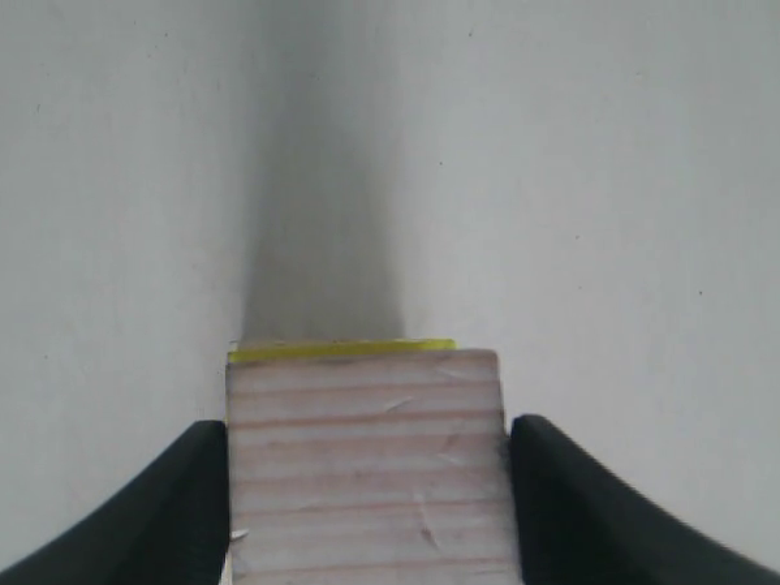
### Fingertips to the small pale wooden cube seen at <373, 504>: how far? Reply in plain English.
The gap is 12 mm.

